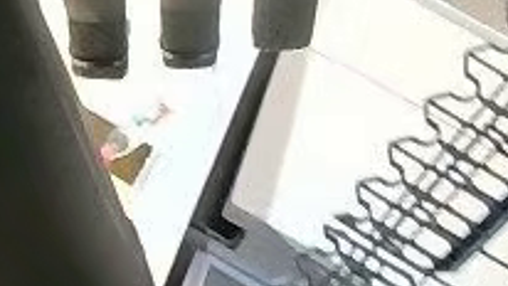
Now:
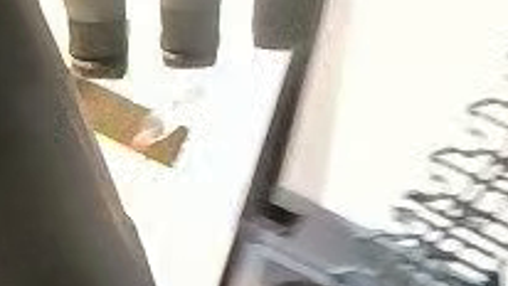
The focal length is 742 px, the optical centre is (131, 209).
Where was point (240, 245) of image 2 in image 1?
[192, 253]
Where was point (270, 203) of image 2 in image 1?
[220, 216]
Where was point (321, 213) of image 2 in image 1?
[264, 228]
